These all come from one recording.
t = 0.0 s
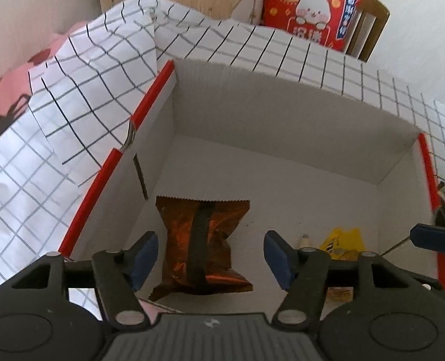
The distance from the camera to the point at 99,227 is 17.9 centimeters.
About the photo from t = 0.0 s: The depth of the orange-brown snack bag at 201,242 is 21.5 centimeters.
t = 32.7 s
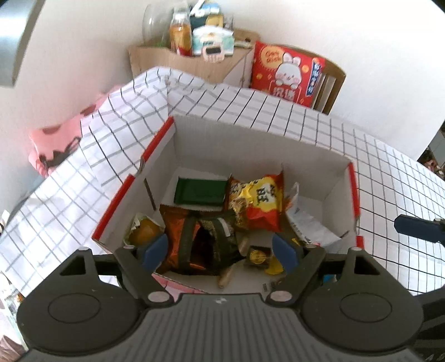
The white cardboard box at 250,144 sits 29.9 centimeters from the camera.
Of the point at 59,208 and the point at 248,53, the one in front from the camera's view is the point at 59,208.
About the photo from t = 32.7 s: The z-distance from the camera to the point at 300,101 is 93.0 centimeters.
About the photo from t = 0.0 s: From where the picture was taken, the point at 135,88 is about 37.2 centimeters away.
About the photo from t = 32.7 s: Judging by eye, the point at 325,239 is 23.9 centimeters from the camera.
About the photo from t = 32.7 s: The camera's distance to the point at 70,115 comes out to 45.2 centimeters.
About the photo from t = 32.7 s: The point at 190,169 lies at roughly 36.4 centimeters from the camera.
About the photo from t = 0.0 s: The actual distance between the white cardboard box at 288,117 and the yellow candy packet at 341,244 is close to 13.9 centimeters.
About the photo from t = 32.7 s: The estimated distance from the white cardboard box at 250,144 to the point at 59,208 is 33.9 centimeters.
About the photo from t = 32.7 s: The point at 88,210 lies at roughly 30.2 centimeters from the camera.
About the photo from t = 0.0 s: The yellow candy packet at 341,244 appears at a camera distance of 23.5 centimeters.
